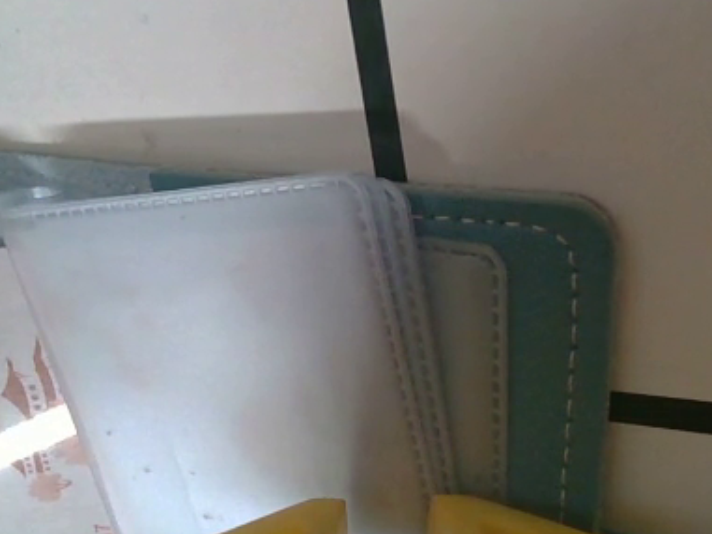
Find the depth of the spot at x=449, y=223.
=> 78 mm
How far away does the spot at x=565, y=505 sit from the point where this was shot?
=> 85 mm
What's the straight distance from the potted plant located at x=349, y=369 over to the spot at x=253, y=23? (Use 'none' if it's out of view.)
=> none
Find the teal cover and give the pixel. (Use 'none' if it's out of view.)
=> x=546, y=350
